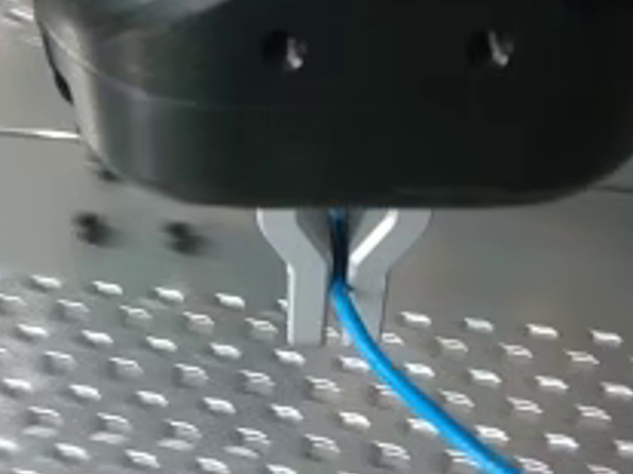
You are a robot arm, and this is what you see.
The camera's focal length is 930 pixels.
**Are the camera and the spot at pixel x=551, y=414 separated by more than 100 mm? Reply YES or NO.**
YES

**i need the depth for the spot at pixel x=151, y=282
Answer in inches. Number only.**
12

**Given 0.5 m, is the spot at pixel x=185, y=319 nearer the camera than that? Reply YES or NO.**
YES

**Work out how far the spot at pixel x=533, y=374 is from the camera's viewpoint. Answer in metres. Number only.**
0.29

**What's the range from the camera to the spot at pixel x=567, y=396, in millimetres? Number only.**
285

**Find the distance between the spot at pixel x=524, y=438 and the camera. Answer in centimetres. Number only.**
27

